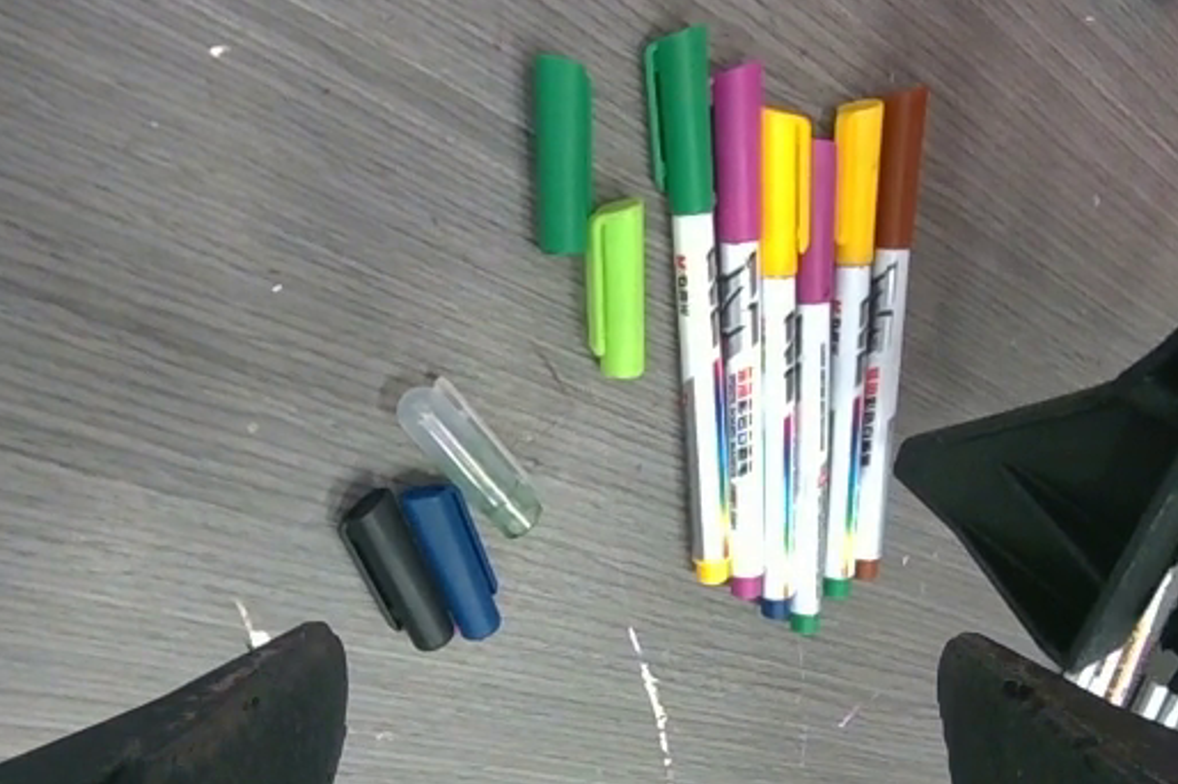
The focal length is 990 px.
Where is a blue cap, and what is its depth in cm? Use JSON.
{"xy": [436, 510], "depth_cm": 22.8}
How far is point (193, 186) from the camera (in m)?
0.193
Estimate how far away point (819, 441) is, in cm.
27.7
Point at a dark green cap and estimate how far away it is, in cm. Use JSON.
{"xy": [564, 120], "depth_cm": 21.5}
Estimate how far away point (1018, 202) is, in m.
0.301
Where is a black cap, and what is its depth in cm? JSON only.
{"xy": [374, 528], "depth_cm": 22.3}
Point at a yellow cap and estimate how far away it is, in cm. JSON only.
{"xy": [860, 115], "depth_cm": 25.1}
